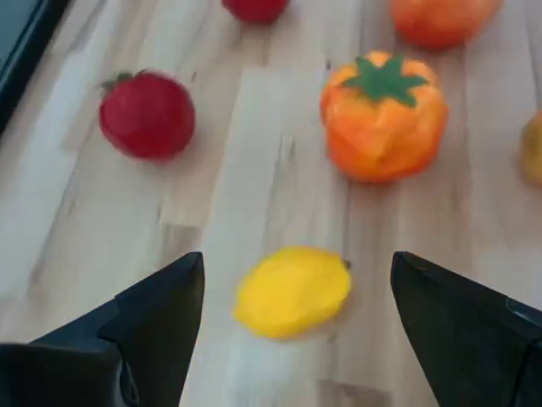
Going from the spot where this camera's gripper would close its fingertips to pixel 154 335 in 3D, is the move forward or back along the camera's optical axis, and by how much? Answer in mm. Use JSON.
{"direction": "back", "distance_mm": 40}

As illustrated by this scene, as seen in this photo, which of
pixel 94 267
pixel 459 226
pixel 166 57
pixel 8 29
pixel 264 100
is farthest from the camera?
pixel 8 29

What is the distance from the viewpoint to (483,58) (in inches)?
10.86

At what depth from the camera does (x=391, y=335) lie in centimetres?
21.2

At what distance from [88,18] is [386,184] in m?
0.360

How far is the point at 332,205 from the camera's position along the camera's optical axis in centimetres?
25.1

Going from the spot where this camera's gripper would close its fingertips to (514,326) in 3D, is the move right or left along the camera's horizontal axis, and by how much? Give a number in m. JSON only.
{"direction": "right", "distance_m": 0.034}

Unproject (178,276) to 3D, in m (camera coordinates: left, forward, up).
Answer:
(0.022, 0.086, -0.017)

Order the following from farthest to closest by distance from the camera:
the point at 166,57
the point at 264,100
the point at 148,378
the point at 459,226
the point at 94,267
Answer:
the point at 166,57, the point at 264,100, the point at 94,267, the point at 459,226, the point at 148,378

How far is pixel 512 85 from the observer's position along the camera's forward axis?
0.862 feet

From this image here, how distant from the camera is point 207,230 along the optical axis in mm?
261

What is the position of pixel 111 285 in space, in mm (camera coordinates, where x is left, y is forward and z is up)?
(115, 258, -59)

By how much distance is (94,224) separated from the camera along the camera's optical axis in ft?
0.925

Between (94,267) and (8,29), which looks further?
(8,29)

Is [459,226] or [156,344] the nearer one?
[156,344]

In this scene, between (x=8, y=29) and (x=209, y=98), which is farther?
(x=8, y=29)

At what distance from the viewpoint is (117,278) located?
0.259 metres

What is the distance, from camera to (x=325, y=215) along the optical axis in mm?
250

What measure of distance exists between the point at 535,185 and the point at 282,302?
0.581 ft

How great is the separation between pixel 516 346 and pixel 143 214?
257 millimetres

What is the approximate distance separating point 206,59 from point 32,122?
17.7cm

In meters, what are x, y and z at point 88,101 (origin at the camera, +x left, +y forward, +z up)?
(0.171, 0.338, 0.095)

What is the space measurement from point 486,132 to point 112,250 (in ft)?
0.915

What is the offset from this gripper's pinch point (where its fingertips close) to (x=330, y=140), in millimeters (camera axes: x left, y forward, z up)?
(-28, 116, 59)

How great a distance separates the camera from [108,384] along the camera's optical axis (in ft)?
0.177

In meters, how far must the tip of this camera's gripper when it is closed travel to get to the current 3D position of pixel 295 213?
0.145

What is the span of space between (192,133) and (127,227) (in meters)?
0.087
